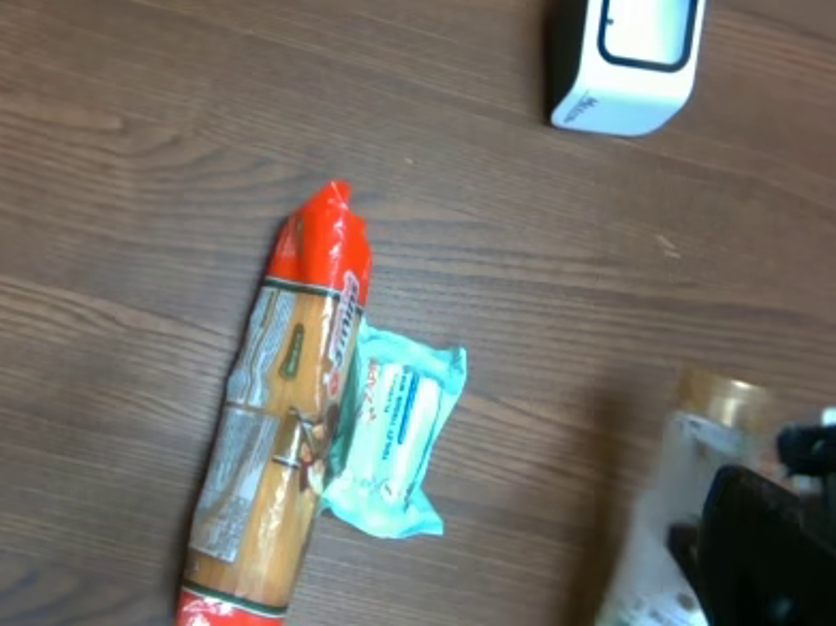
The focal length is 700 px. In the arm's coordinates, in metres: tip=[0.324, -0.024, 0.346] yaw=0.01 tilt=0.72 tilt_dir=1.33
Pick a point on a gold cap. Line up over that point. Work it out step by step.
Gold cap: at (721, 398)
Spot straight below the gripper: (200, 447)
Offset right in the image ≈ 0.279 m
Offset up in the image ≈ 0.030 m
Image right, in the arm's axes = (cos(yaw), sin(yaw)) = (cos(0.01), sin(0.01)) = (1.000, 0.010)
Image up, in the arm's axes = (-sin(yaw), cos(yaw)) = (-0.010, 1.000)
Move = offset right × image right + offset up × image up = 0.279 × (1.000, 0.010) + 0.030 × (-0.010, 1.000) = (0.279, 0.033) m
Target = tip + move = (0.324, -0.024) + (0.279, 0.033) = (0.603, 0.009) m
Length of the move = √(0.279² + 0.033²) = 0.281 m
Already lined up (within 0.02 m)? 0.281 ≥ 0.02, so no
